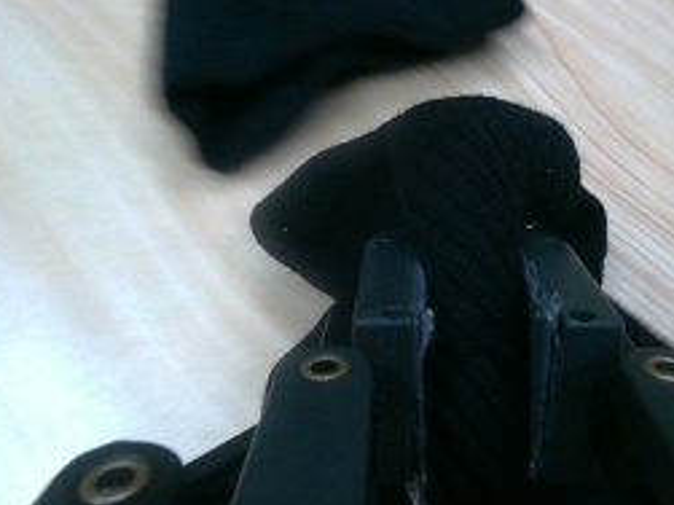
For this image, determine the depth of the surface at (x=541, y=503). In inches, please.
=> 3
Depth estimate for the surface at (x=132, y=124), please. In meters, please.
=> 0.16
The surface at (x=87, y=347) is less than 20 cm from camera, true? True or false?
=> True
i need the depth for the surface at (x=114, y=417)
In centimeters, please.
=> 12
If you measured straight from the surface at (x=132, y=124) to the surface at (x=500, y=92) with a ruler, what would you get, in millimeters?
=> 98
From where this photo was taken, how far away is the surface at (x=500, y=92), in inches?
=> 6
